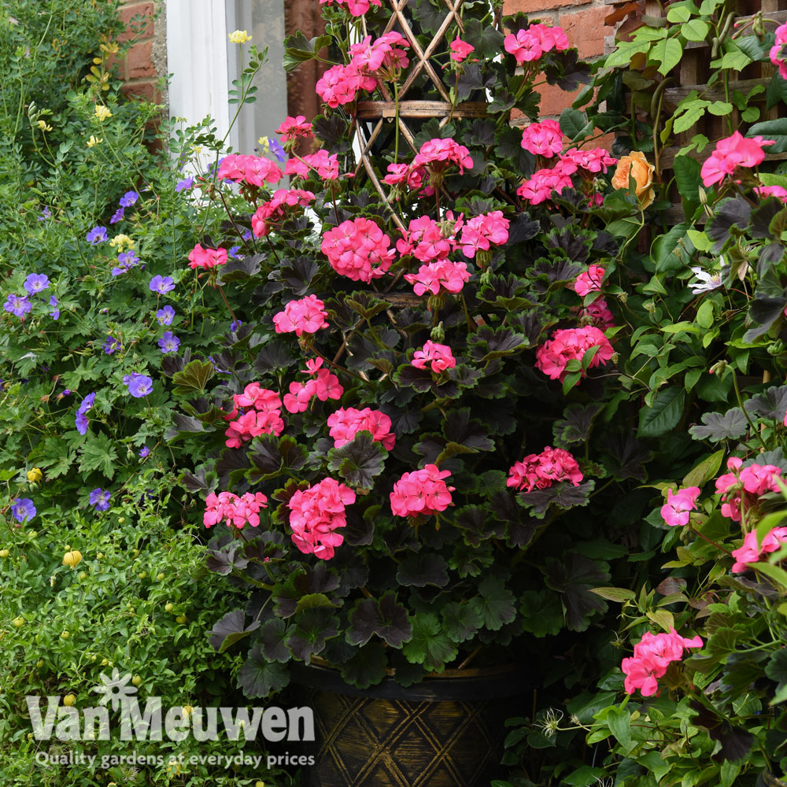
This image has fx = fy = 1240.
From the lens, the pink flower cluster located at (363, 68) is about 1.87m away.
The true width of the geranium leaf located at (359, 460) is 0.08m.
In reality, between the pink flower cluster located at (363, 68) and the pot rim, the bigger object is the pot rim.
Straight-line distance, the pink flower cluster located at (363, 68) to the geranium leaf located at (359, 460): 0.60m.
